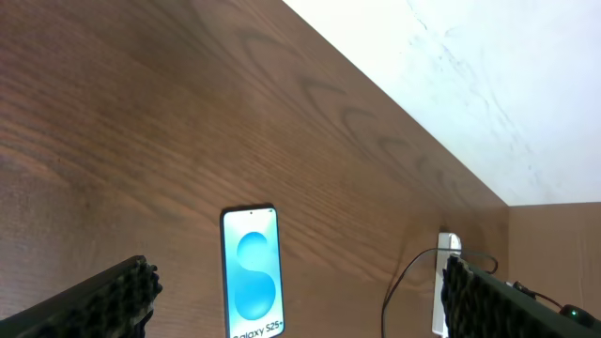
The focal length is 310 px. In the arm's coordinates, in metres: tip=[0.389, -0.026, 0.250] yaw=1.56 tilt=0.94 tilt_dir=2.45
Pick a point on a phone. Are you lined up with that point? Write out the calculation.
Phone: at (251, 264)
Going straight down, the gripper lands at: (123, 248)
Offset right in the image ≈ 0.135 m
Offset up in the image ≈ -0.020 m
Image right, in the arm's axes = (cos(yaw), sin(yaw)) = (cos(1.56), sin(1.56)) = (0.011, 1.000)
Image up, in the arm's axes = (-sin(yaw), cos(yaw)) = (-1.000, 0.011)
Move = offset right · image right + offset up · image up = 0.135 · (0.011, 1.000) + (-0.020) · (-1.000, 0.011) = (0.021, 0.135) m
Goal = tip + move = (0.389, -0.026) + (0.021, 0.135) = (0.410, 0.109) m
Distance to move = √(0.021² + 0.135²) = 0.137 m
Lined up (within 0.02 m)? 0.137 ≥ 0.02, so no
